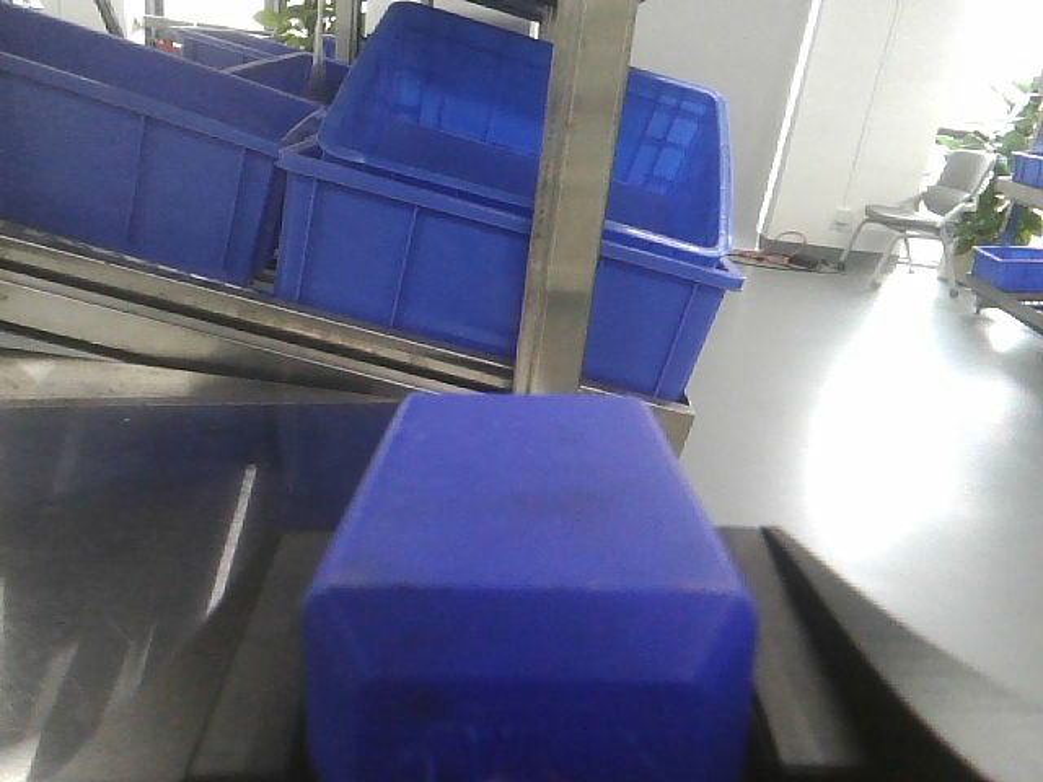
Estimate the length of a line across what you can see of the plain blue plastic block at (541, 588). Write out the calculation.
Actual span ≈ 3.8 cm
Opposite edges: (312, 588), (743, 588)
Span in the image = 743 - 312 = 431 px
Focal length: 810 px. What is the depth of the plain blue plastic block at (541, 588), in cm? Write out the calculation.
Distance = focal length * actual span / span in the image = 810 * 3.8 / 431 = 7.1 cm
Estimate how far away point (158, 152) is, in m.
0.833
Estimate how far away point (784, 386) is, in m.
2.968
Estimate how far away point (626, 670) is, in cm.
7.1
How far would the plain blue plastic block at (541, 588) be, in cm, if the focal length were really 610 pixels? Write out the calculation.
Distance = focal length * actual span / span in the image = 610 * 3.8 / 431 = 5.4 cm
